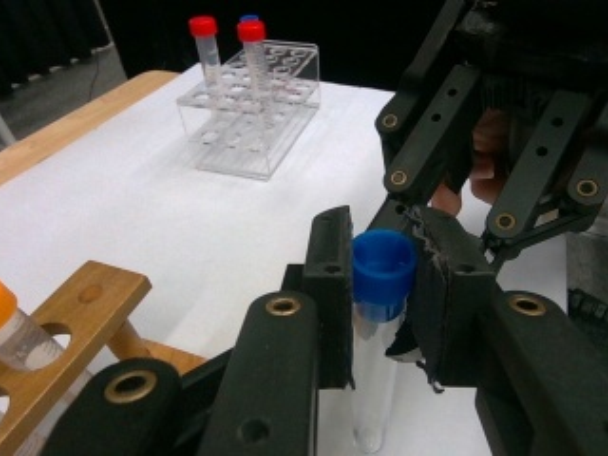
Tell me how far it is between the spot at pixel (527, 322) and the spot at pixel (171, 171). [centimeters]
39.9 cm
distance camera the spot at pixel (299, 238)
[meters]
0.336 m
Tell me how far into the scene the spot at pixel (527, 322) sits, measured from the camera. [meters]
0.063 m
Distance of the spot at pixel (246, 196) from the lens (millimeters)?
382 mm
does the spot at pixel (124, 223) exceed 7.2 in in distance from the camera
yes
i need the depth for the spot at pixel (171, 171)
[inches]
16.5 in
